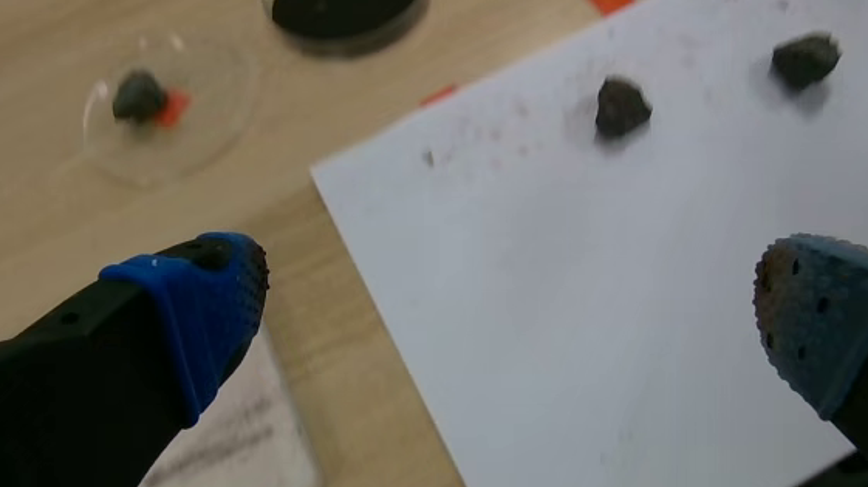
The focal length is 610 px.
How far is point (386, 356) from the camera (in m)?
0.243
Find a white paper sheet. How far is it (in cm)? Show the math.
Position in the image: (560, 280)
Endpoints: (594, 26), (821, 467)
Size in the image = sqrt((821 - 594)**2 + (467 - 26)**2) = 496 px
Real size ~ 21.5 cm
Distance from the camera = focal length * real size / size in the image = 610 * 21.5 / 496 = 26.4 cm
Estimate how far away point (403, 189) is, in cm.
27.3
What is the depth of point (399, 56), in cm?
30.5
